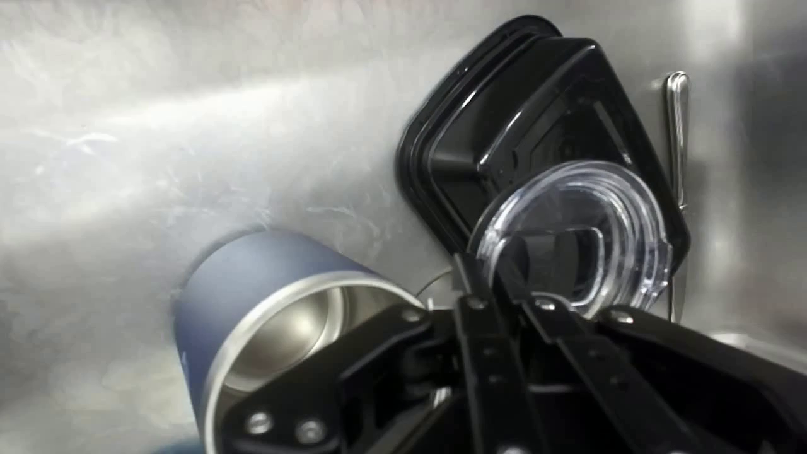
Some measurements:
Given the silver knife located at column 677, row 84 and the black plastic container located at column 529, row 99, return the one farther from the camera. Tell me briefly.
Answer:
The silver knife is deeper.
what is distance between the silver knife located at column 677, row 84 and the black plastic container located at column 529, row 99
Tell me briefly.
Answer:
Close to 186 mm.
